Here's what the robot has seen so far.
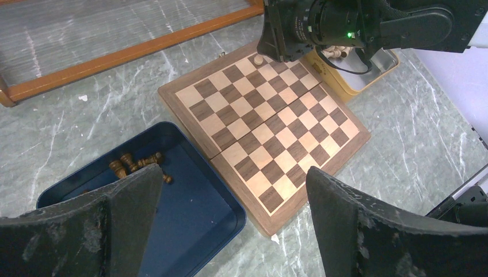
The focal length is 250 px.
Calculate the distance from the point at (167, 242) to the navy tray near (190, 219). 42 mm.
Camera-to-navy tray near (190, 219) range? 358 mm.
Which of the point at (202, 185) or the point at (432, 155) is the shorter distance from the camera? The point at (202, 185).
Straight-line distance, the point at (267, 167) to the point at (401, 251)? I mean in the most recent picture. 338 mm.
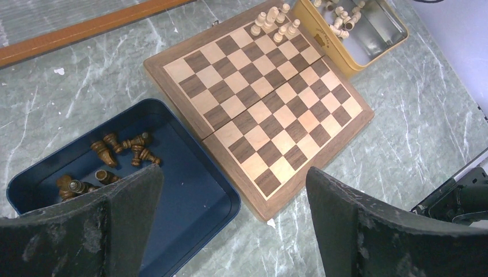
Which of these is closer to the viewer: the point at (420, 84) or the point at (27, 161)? The point at (27, 161).
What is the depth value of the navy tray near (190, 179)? 348 mm.
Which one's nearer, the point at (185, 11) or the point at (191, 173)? The point at (191, 173).
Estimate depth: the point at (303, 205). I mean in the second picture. 390 mm.
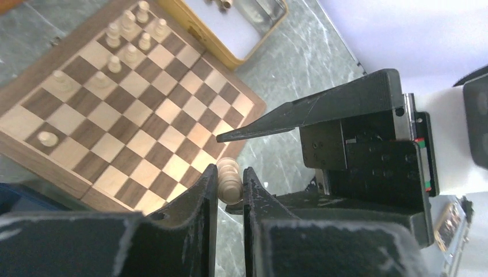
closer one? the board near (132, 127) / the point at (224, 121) The board near (132, 127).
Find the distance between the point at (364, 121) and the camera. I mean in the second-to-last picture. 443 mm.
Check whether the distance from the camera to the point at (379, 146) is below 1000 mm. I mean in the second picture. Yes.
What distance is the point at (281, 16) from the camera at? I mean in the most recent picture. 478 mm.
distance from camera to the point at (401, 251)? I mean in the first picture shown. 59 mm.
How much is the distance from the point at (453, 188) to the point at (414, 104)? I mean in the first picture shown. 203 mm.
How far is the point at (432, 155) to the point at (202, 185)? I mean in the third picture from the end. 511 mm.
